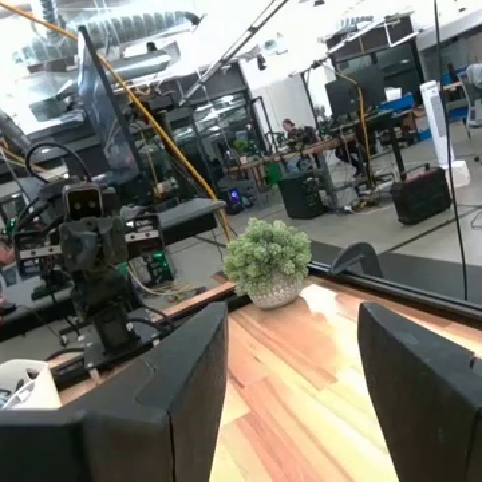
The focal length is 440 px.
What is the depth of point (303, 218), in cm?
507.0
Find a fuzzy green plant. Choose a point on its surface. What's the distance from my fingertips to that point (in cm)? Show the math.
Where the fingertips would meet: pixel (299, 317), depth: about 10.9 cm
Fuzzy green plant: pixel (271, 249), depth: about 66.5 cm
Forward = object depth - fingertip depth = 66.5 - 10.9 = 55.6 cm
Right of the fingertips: about 1.1 cm
Down from the fingertips: about -0.9 cm
Distance = sqrt(forward^2 + right^2 + down^2) = sqrt(55.6^2 + 1.1^2 + (-0.9)^2) = 55.6 cm
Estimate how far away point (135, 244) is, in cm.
59.3
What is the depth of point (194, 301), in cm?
83.9
